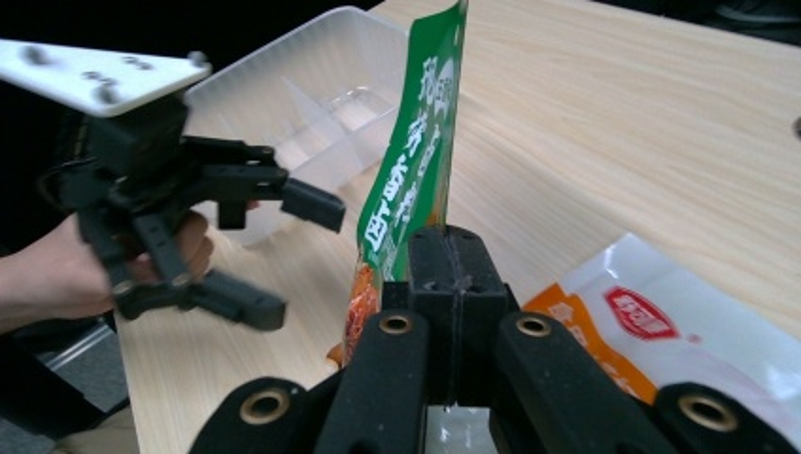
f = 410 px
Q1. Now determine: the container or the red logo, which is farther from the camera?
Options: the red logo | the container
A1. the container

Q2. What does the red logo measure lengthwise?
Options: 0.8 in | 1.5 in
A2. 1.5 in

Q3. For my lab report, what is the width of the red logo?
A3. 0.8 in

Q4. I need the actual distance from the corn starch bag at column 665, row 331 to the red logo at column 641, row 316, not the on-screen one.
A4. 0.7 in

